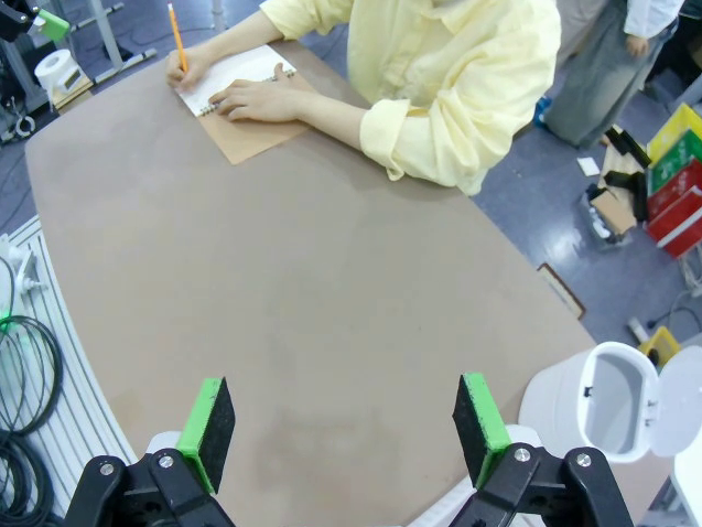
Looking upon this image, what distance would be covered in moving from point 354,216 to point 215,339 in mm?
255

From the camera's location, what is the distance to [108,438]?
0.513 m

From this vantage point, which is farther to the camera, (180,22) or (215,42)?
(180,22)

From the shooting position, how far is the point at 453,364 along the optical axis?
488mm

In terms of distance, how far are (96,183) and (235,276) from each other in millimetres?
308

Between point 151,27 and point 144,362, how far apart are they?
273.0 cm

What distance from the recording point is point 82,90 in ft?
4.820

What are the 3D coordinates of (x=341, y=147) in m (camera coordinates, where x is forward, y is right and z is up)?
(0.623, -0.016, 0.186)

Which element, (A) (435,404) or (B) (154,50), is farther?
(B) (154,50)

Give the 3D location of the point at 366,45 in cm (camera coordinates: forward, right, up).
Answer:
(70.9, 3.0, 42.9)

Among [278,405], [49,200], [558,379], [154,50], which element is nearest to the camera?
[558,379]

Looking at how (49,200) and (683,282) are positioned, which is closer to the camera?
(49,200)

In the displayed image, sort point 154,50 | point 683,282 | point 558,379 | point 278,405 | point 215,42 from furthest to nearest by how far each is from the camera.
1. point 154,50
2. point 683,282
3. point 215,42
4. point 278,405
5. point 558,379

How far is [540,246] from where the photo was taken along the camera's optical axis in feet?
5.540

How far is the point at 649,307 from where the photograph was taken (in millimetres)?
1612

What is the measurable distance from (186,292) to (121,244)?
0.137 m

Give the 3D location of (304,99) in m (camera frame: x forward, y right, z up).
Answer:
(0.599, -0.073, 0.260)

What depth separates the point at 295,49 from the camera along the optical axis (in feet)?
2.409

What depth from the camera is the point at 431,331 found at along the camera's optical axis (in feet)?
1.657

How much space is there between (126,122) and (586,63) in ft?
6.415

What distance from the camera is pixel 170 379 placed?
44.5cm

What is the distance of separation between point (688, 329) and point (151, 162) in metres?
2.408

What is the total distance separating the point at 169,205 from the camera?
54.9 cm
